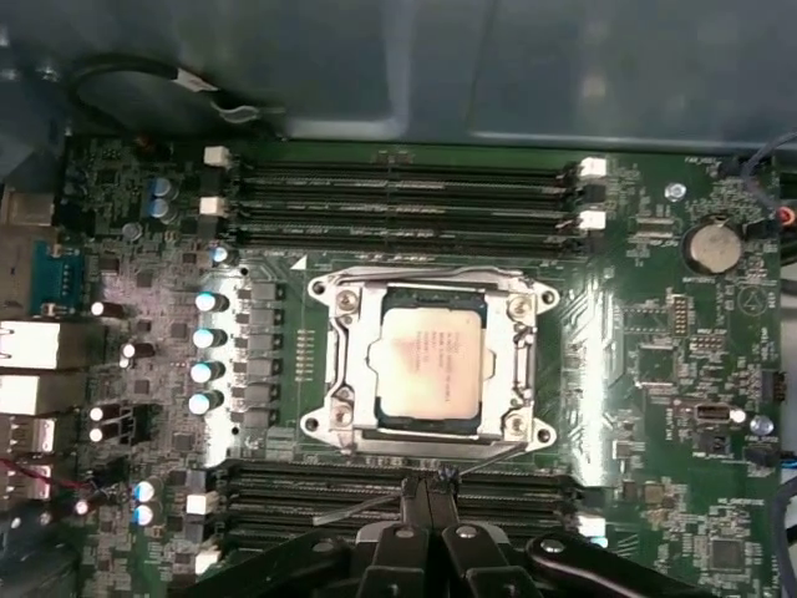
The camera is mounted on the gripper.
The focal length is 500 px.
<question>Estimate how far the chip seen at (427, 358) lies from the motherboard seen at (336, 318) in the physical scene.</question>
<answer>Estimated: 4.0 cm.</answer>
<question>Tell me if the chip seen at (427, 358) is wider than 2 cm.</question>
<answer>yep</answer>
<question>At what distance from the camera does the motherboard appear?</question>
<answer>The motherboard sits about 20.2 cm away.</answer>
